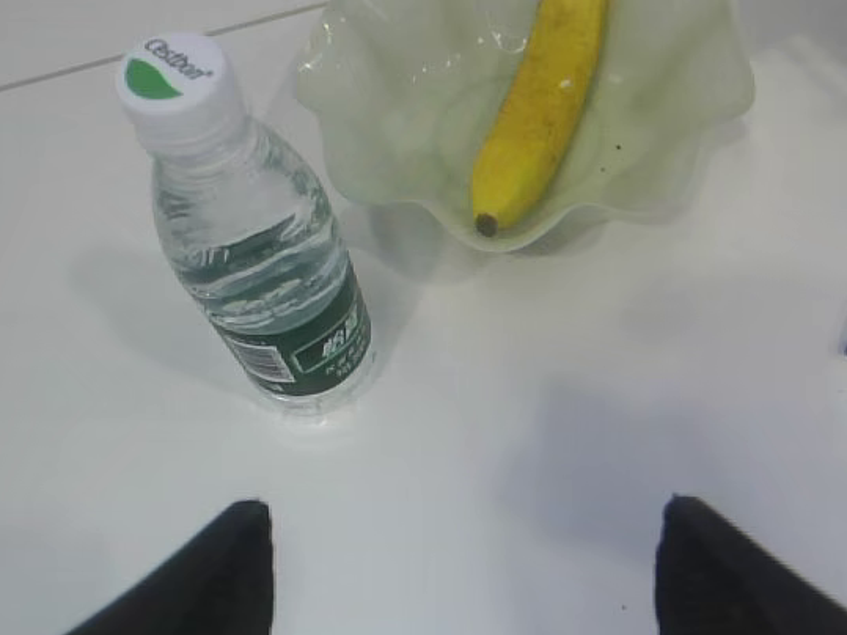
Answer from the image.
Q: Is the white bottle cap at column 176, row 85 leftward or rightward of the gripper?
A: left
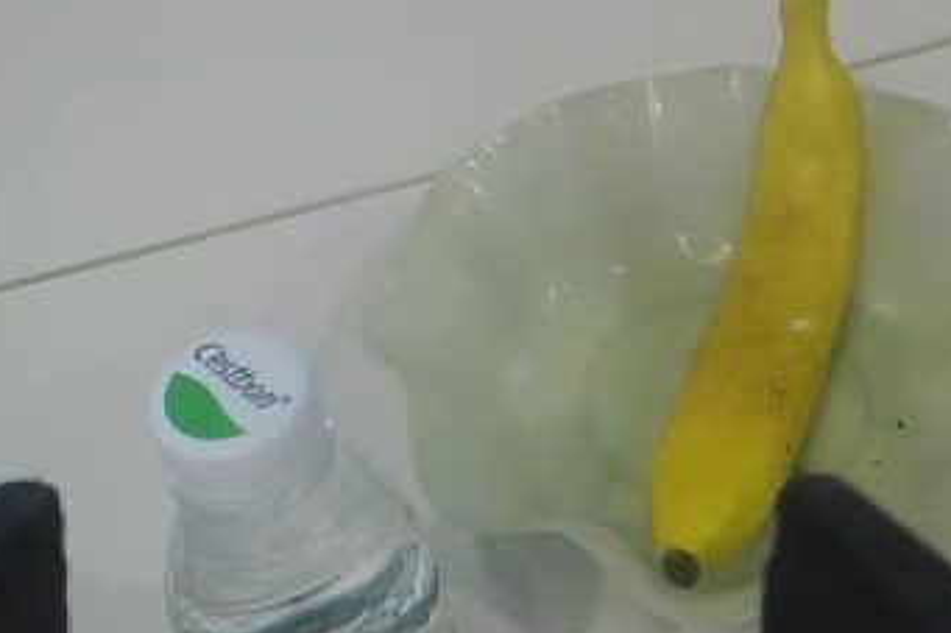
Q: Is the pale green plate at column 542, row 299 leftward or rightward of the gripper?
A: right
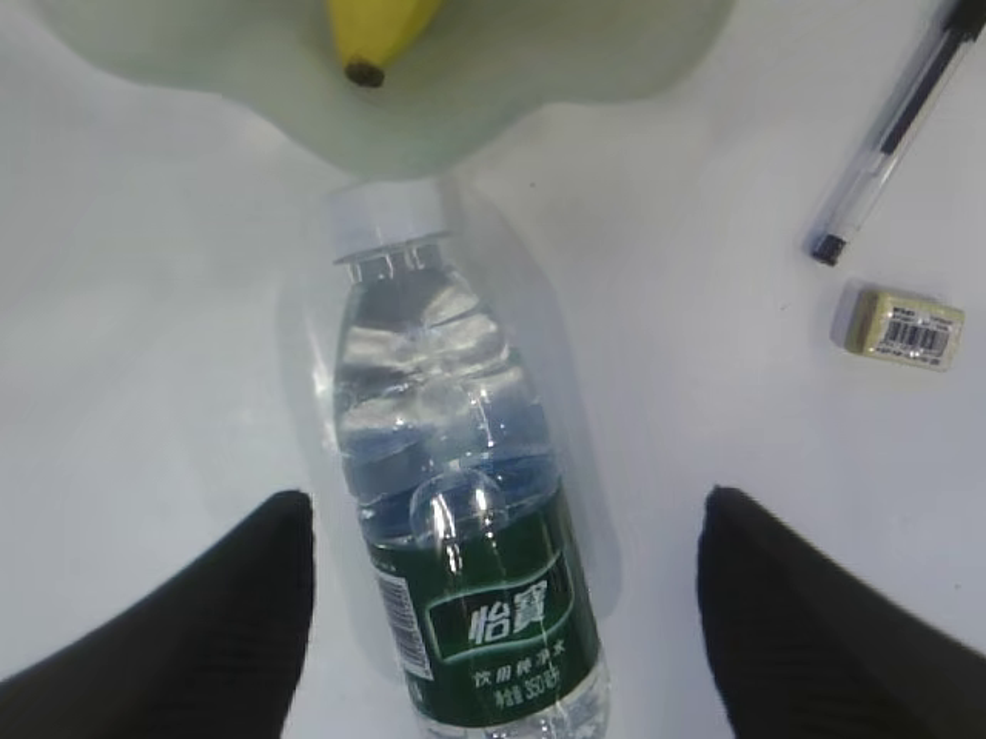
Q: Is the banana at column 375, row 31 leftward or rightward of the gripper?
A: left
